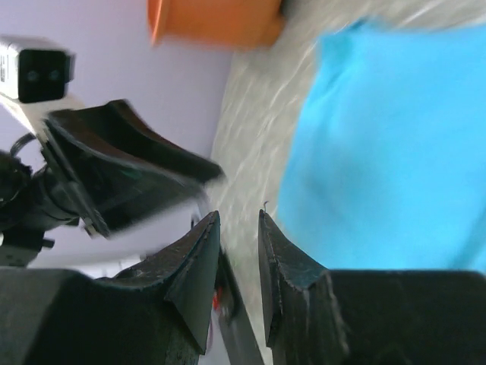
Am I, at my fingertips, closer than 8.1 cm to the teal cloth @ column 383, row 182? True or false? false
